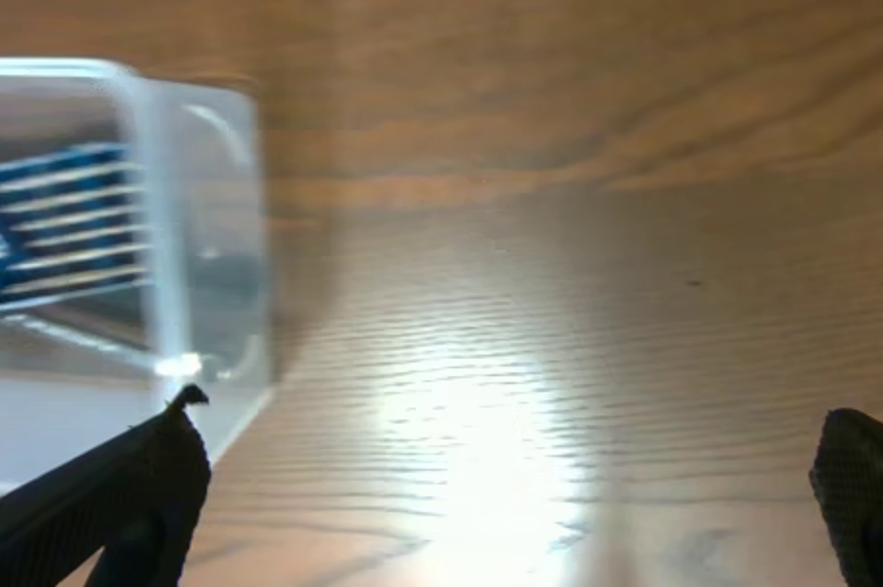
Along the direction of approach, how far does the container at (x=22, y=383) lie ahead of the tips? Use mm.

about 220 mm

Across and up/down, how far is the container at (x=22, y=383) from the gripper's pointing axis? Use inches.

left 11.0 in, down 6.3 in

